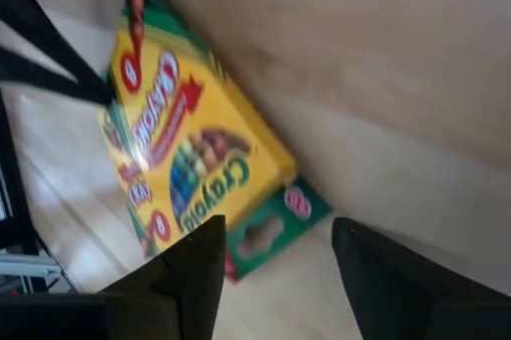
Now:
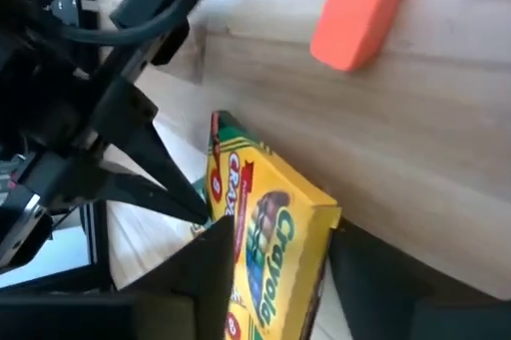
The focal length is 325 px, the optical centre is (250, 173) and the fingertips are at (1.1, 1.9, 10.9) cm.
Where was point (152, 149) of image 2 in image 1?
[27, 9]
